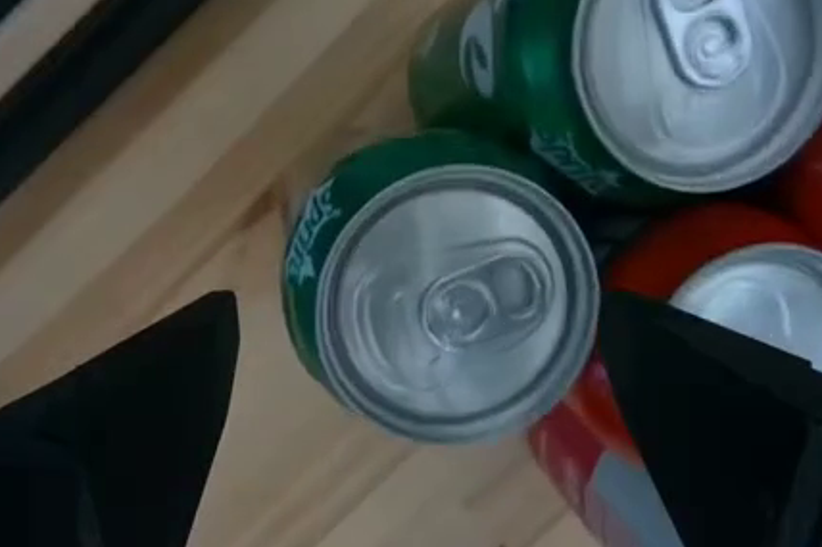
I'm wondering whether the green can @ (438,285) is less wide than 10 cm. Answer yes or no.
Yes
Measure how far the red can @ (746,313) and the green can @ (438,285) are from each other. A rough figure will do.
6 cm
